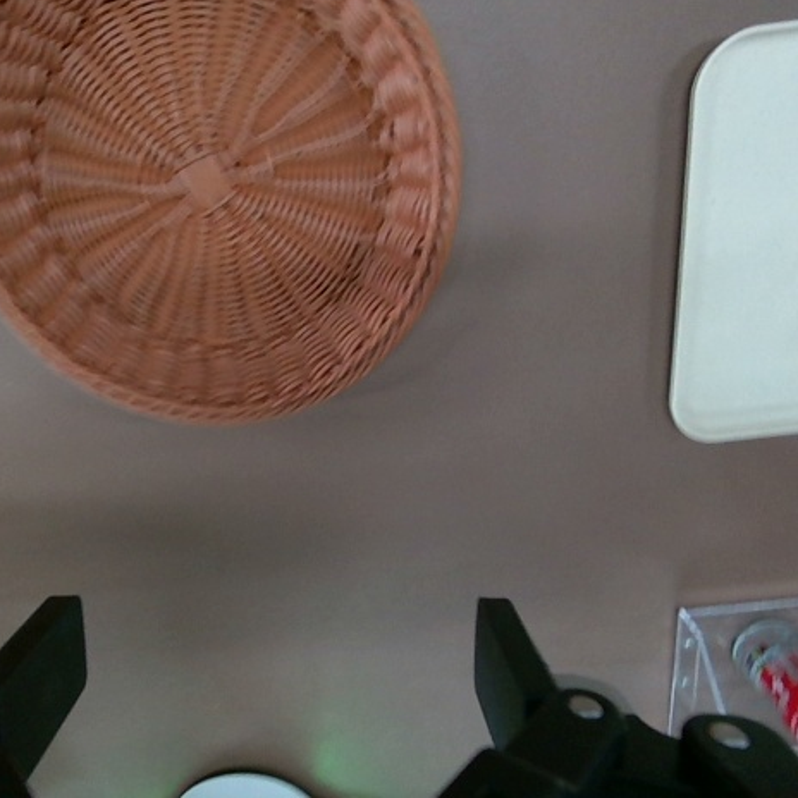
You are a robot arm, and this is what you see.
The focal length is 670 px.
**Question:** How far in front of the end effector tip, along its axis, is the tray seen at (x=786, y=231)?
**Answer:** 29.1 cm.

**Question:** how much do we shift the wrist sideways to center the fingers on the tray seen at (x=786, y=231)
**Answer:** 30.9 cm to the right.

